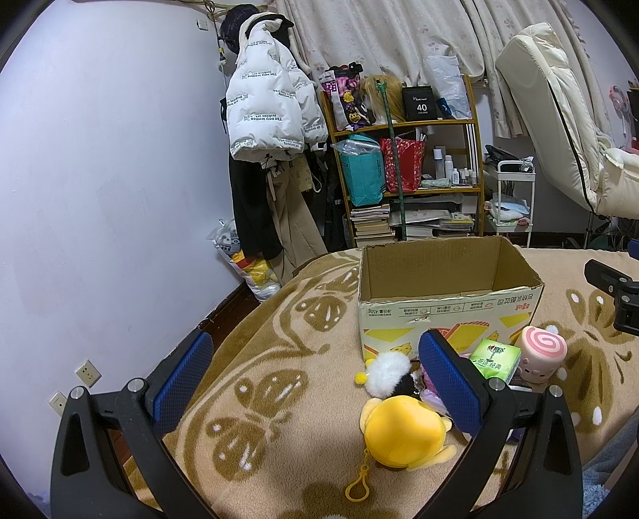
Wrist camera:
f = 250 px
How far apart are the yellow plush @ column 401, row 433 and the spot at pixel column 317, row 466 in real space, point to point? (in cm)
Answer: 10.3
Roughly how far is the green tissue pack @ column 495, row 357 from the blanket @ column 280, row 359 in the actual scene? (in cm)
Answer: 31.0
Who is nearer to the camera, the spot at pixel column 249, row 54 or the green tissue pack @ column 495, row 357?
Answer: green tissue pack @ column 495, row 357
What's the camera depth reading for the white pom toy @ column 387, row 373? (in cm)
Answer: 25.1
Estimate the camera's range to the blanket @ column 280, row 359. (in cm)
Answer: 37.2
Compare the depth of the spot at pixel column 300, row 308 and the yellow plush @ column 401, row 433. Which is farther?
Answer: spot at pixel column 300, row 308
